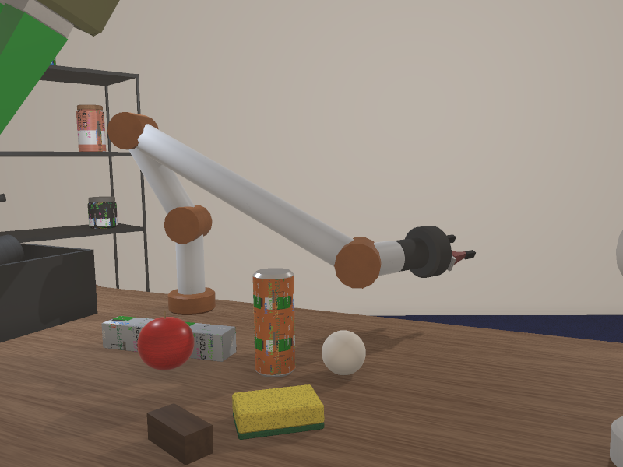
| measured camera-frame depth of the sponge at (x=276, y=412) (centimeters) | 55.1 |
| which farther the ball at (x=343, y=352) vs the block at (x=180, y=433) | ball |
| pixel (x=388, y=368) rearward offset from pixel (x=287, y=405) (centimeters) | 16.9 |
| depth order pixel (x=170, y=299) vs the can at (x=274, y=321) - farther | pixel (x=170, y=299) |
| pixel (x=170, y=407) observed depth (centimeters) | 55.7 |
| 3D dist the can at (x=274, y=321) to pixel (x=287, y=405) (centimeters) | 14.6 |
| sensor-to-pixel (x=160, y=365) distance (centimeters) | 71.1 |
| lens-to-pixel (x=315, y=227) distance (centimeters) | 83.2 |
